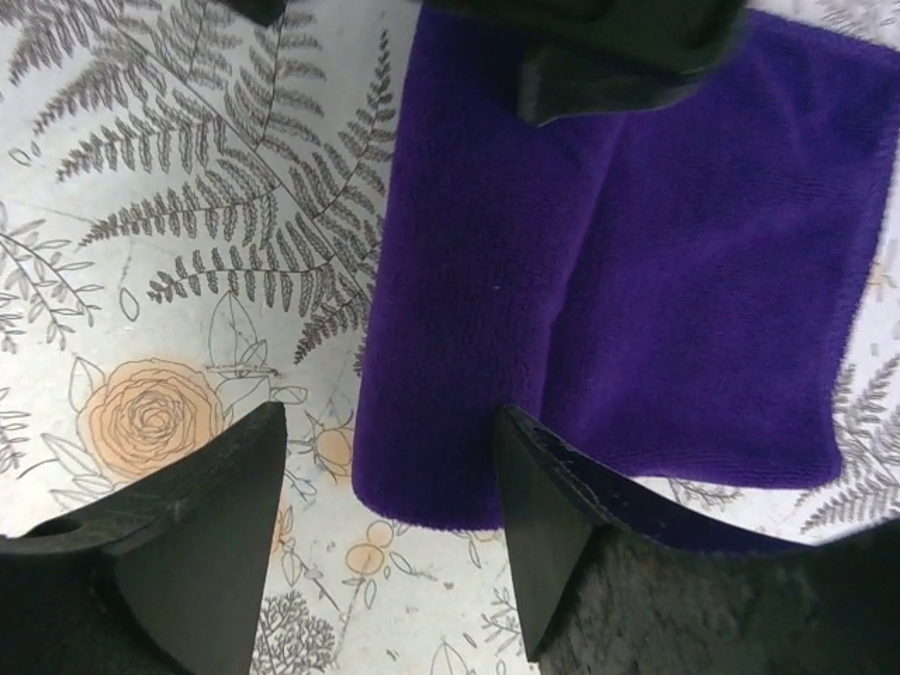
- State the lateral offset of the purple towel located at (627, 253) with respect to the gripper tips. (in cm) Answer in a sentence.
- With respect to the gripper tips, the lateral displacement of the purple towel located at (627, 253) is 7.0 cm right.
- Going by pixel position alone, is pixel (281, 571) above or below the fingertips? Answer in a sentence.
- Pixel (281, 571) appears below the fingertips in the image.
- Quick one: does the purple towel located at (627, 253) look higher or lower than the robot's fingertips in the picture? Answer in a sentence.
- The purple towel located at (627, 253) is higher in the picture.
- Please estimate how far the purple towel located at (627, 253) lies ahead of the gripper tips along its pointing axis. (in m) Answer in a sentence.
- The approach depth from the fingertips to the purple towel located at (627, 253) is about 0.053 m.
